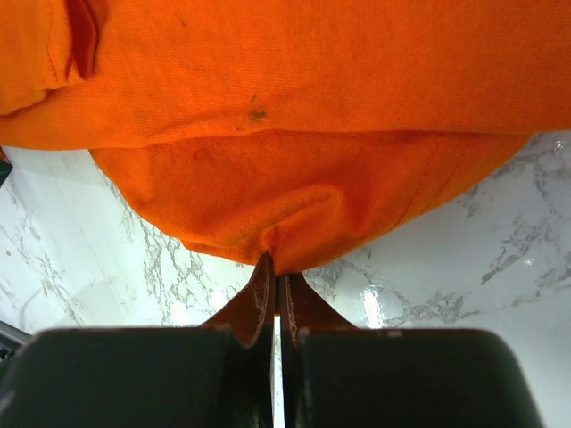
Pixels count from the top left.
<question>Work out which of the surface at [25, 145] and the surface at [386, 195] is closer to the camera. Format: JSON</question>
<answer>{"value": "surface at [386, 195]"}</answer>
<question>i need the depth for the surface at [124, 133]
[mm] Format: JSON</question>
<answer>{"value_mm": 138}</answer>
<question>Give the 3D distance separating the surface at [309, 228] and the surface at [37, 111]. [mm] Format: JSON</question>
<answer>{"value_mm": 132}</answer>
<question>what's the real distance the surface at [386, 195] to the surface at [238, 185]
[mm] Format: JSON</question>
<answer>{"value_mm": 55}</answer>
